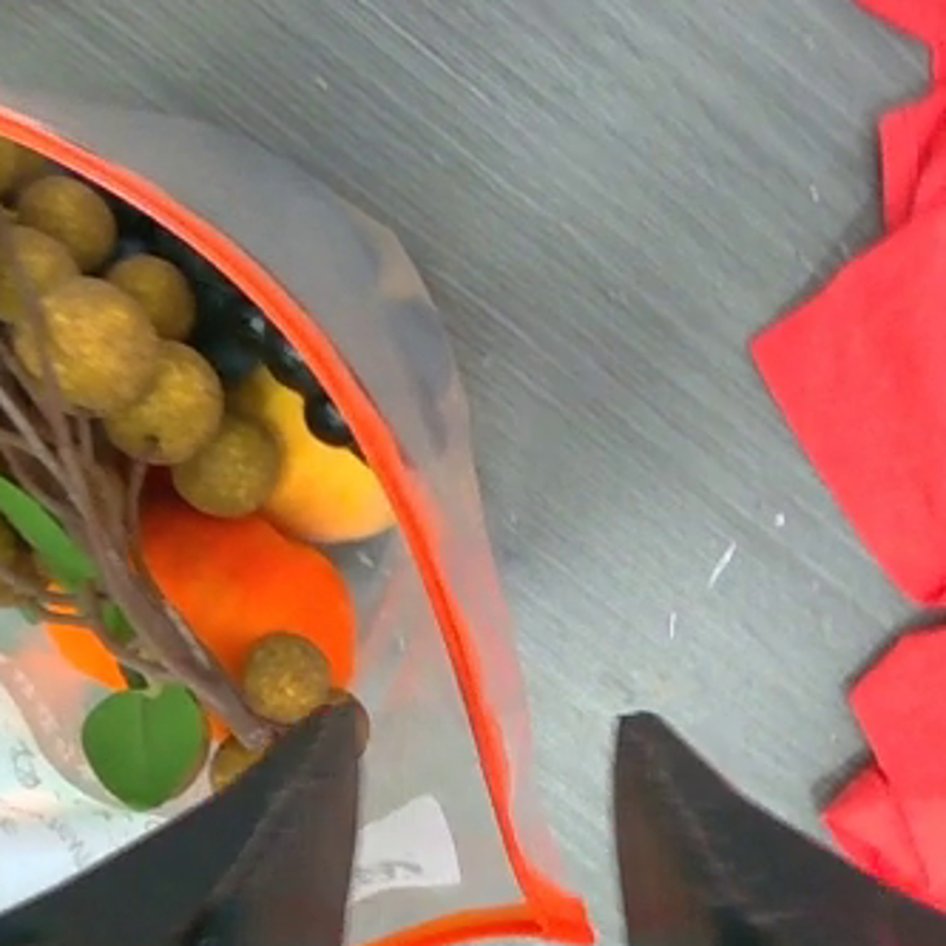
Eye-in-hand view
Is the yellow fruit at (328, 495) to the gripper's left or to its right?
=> Left
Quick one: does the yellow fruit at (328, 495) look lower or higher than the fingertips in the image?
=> Higher
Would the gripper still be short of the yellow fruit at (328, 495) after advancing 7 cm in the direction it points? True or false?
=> True
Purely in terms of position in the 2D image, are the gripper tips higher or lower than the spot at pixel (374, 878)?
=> Higher
